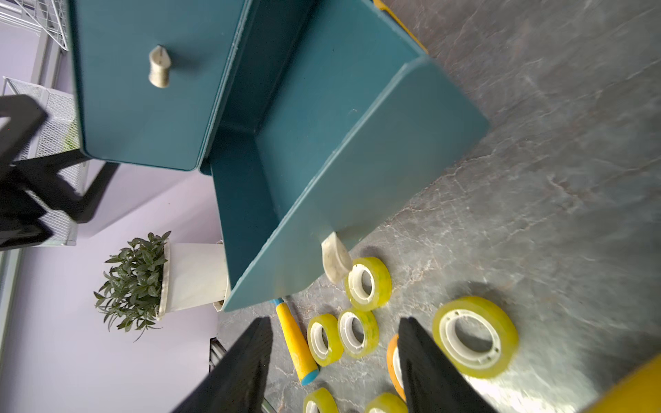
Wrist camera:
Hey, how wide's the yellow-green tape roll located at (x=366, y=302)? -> 49 millimeters wide.
